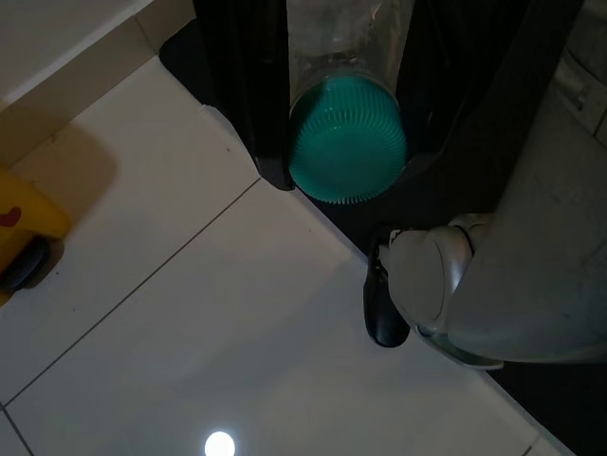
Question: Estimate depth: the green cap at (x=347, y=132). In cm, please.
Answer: 7.7

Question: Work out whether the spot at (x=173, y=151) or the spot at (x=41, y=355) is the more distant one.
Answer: spot at (x=173, y=151)

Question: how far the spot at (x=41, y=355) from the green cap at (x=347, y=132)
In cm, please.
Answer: 63.7

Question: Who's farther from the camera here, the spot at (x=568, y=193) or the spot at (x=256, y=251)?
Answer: spot at (x=256, y=251)

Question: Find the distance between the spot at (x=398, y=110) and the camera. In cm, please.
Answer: 7.9

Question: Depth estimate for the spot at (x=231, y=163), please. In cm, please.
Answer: 62.9

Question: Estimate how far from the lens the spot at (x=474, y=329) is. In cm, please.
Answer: 21.6

